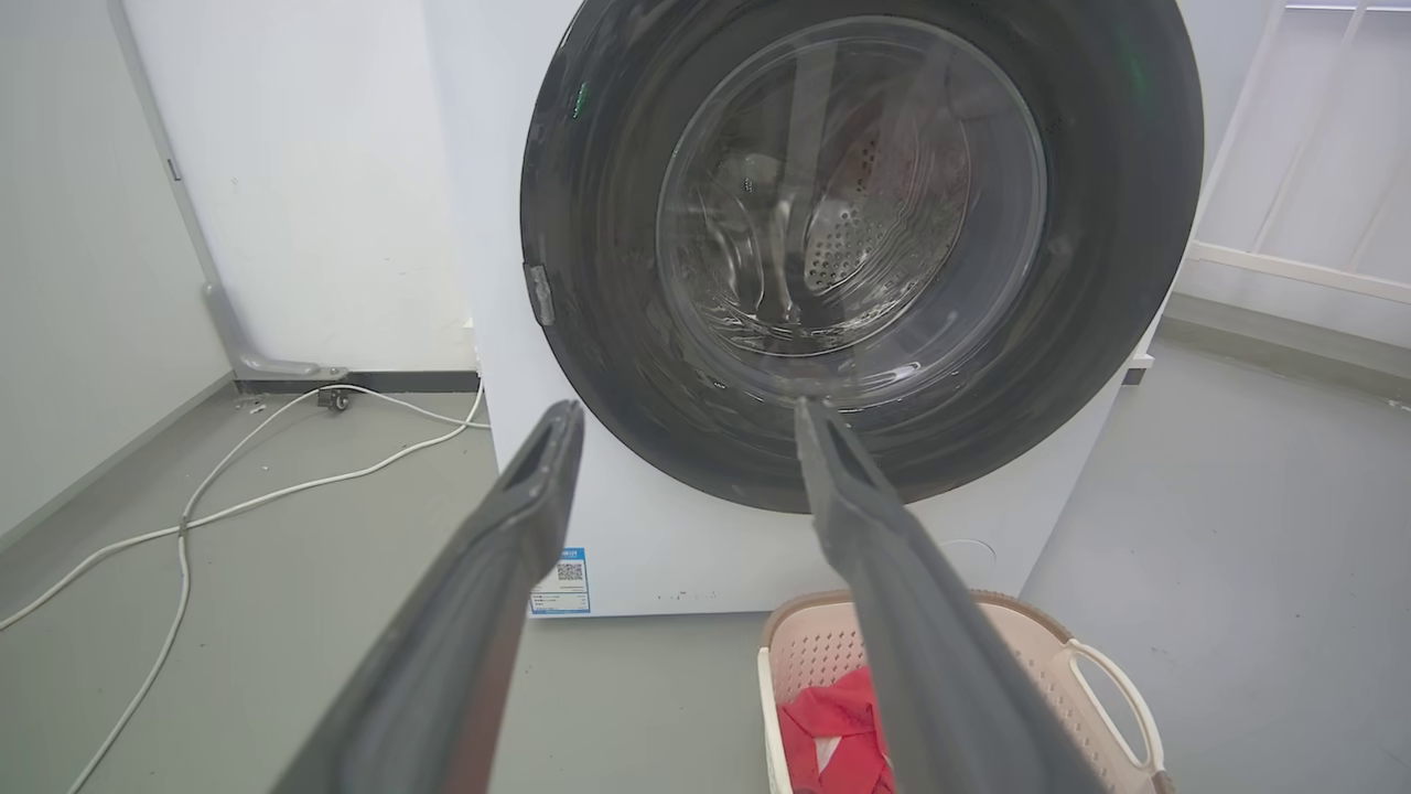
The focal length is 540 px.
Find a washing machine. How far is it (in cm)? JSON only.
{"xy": [840, 200], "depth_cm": 47.0}
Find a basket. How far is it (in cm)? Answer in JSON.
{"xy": [810, 654], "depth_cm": 55.9}
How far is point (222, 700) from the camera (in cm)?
57.8
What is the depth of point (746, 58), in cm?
36.7
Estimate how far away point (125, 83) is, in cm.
81.4
